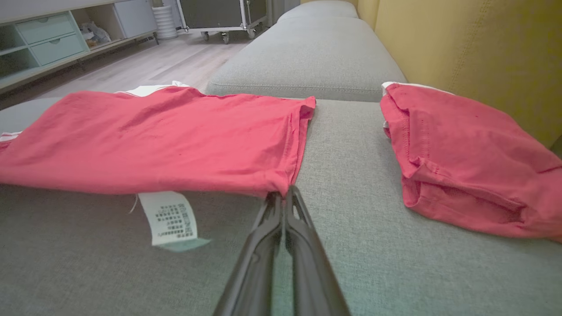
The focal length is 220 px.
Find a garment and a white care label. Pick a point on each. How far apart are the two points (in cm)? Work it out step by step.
Garment: pixel (483, 172), depth ~ 17.9 cm
White care label: pixel (168, 211), depth ~ 16.1 cm
Difference in the image plane ~ 25.9 cm
Depth difference = 17.9 - 16.1 = 1.8 cm
Straight-line distance = sqrt(difference in the image plane**2 + depth difference**2) = sqrt(25.9**2 + 1.8**2) = 26.0 cm
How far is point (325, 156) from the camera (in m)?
0.24
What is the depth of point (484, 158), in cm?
18.4
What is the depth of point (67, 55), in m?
1.66
